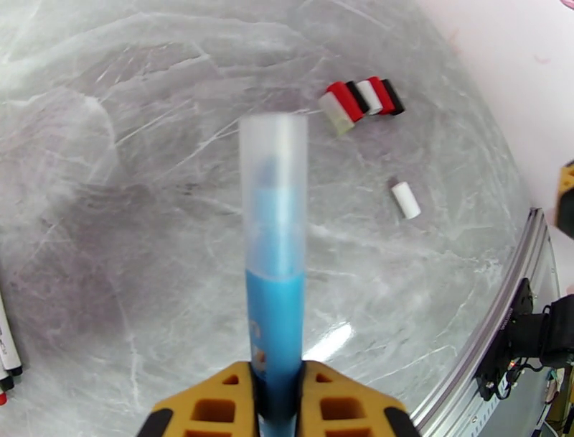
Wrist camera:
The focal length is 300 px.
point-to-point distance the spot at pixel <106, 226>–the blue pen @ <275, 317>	14.7 centimeters
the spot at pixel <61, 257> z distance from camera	15.1 centimeters
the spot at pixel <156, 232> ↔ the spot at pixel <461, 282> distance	29.8 centimeters
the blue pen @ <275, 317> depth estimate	6.9 centimeters
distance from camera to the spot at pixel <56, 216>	15.3 centimeters
